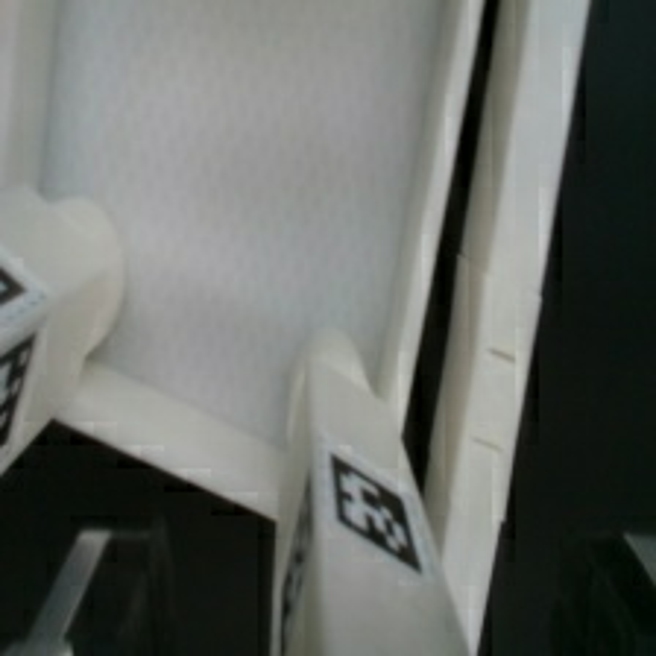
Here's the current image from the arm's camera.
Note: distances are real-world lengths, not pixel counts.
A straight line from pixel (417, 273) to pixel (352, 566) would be 0.10 meters long.
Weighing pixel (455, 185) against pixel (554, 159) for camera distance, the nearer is pixel (554, 159).
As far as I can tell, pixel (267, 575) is 0.21 meters from the camera.
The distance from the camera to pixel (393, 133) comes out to 0.19 meters.
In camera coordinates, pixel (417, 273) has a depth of 0.18 meters.
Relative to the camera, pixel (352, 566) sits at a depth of 0.09 meters.
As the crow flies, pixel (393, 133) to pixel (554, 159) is 0.06 meters.
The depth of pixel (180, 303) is 0.19 meters.
